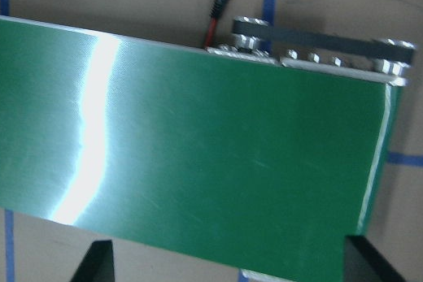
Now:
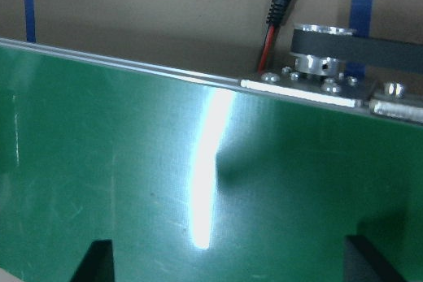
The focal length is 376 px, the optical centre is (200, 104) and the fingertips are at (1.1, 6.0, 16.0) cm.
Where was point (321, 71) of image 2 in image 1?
[250, 45]
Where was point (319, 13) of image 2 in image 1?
[243, 11]
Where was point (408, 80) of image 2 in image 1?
[297, 49]
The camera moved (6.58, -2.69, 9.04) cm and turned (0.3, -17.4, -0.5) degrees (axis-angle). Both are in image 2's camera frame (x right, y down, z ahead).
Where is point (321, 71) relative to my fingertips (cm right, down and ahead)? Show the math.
Match in image 1: (250, 45)
Lens distortion: small
With the camera's turn undone = (250, 45) rotated by (-0.3, 17.4, 0.5) degrees = (376, 43)
Disparity in x = 376 - 321 = 55 px
Pixels from centre = 376 - 200 = 176 px
Depth = (focal length * move right - pixels from centre * move ahead) / disparity = (376 * 6.58 - 176 * 9.04) / 55 = (2474.08 - 1591.04) / 55 = 883.04 / 55 = 16.1 cm
Right of the camera = (x - centre x) * depth / focal length = (321 - 200) * 16.1 / 376 = 5.2 cm
Down from the camera = (y - centre y) * depth / focal length = (71 - 104) * 16.1 / 376 = -1.4 cm
From the fingertips = (right, down, depth) - fingertips = (5.2, -1.4, 16.1) - (1.1, 6.0, 16.0) = (4.1, -7.4, 0.1) cm
If I closed now, would that point be between the fingertips? no
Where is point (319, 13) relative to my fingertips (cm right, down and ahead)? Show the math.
Match in image 1: (243, 11)
Lens distortion: small
With the camera's turn undone = (243, 11) rotated by (-0.3, 17.4, 0.5) degrees = (368, 6)
Disparity in x = 368 - 319 = 49 px
Pixels from centre = 368 - 200 = 168 px
Depth = (focal length * move right - pixels from centre * move ahead) / disparity = (376 * 6.58 - 168 * 9.04) / 49 = (2474.08 - 1518.72) / 49 = 955.36 / 49 = 19.5 cm
Right of the camera = (x - centre x) * depth / focal length = (319 - 200) * 19.5 / 376 = 6.2 cm
Down from the camera = (y - centre y) * depth / focal length = (13 - 104) * 19.5 / 376 = -4.7 cm
From the fingertips = (right, down, depth) - fingertips = (6.2, -4.7, 19.5) - (1.1, 6.0, 16.0) = (5.1, -10.7, 3.5) cm
If I closed now, would that point be between the fingertips? no
